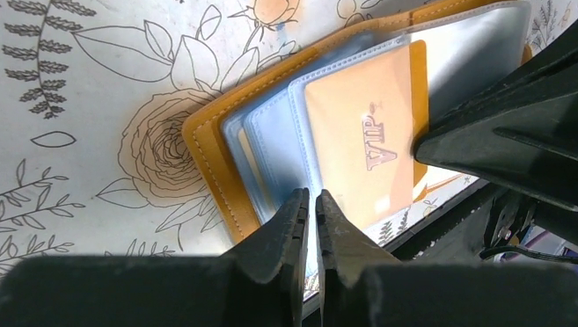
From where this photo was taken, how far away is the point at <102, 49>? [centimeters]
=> 9.9 centimeters
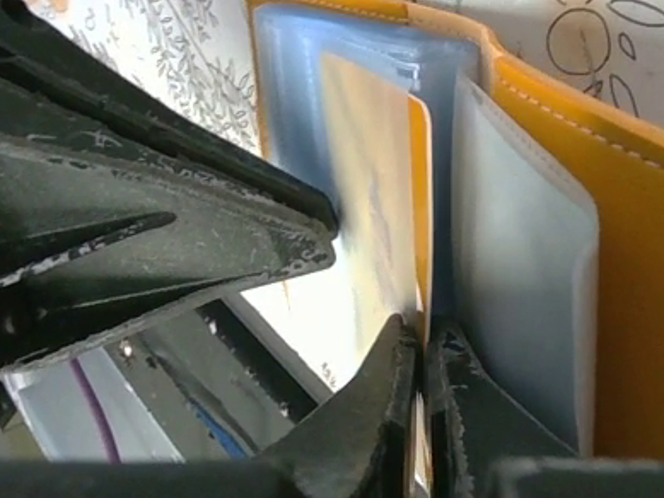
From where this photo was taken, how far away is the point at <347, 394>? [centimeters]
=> 10.1 centimeters
